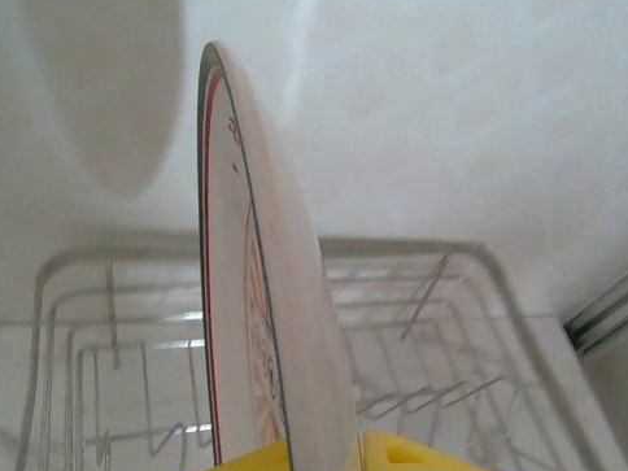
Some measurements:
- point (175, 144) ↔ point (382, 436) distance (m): 0.207
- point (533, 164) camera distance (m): 0.316
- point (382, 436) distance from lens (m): 0.085
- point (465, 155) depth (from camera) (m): 0.299
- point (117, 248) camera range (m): 0.308
